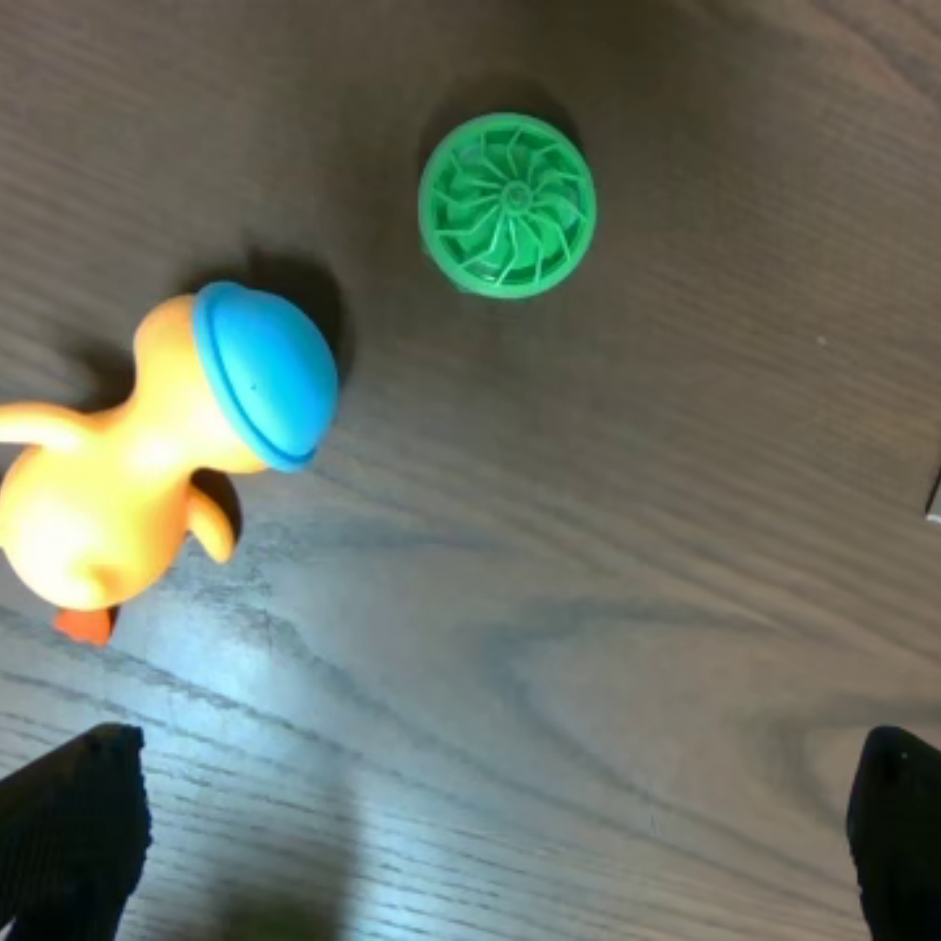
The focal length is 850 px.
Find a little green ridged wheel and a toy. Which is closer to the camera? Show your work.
Little green ridged wheel: pixel (508, 194), depth: about 23.8 cm
Toy: pixel (228, 409), depth: about 21.3 cm
Compare the depths: 21.3 < 23.8
Closer: toy
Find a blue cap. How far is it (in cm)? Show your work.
Pixel: (262, 348)
Opposite edges: (236, 285), (310, 461)
Size in pixels = sqrt((310 - 236)^2 + (461 - 285)^2) = 191 px
Actual size: about 5.0 cm
Distance = focal length * actual size / size in pixels = 850 * 5.0 / 191 = 22.3 cm
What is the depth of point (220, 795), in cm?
27.7
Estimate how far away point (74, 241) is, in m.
0.25
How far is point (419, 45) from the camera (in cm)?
25.6
